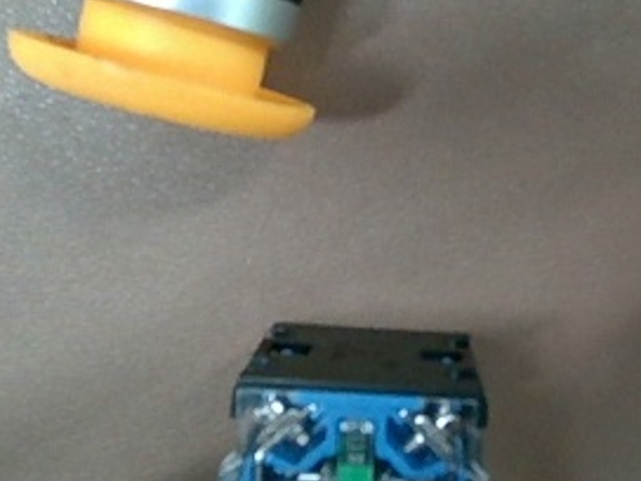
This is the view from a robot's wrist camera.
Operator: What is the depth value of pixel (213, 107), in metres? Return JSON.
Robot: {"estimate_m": 0.11}
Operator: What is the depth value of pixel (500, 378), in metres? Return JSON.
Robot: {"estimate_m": 0.15}
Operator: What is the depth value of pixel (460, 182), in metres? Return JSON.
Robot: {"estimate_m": 0.14}
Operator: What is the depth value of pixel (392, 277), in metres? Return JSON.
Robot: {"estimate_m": 0.15}
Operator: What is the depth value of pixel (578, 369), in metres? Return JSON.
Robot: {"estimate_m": 0.15}
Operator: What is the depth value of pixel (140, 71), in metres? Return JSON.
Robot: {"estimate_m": 0.11}
